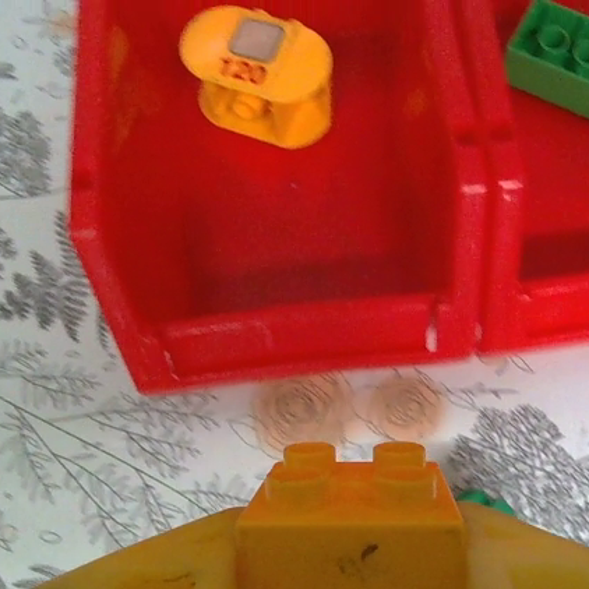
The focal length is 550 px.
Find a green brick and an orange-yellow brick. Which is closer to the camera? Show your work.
Green brick: at (577, 62), depth ≈ 22.9 cm
Orange-yellow brick: at (353, 547), depth ≈ 7.4 cm
Compare the depths: 7.4 < 22.9
Answer: orange-yellow brick
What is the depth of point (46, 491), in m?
0.211
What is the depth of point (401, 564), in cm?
7.4
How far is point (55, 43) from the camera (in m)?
0.265
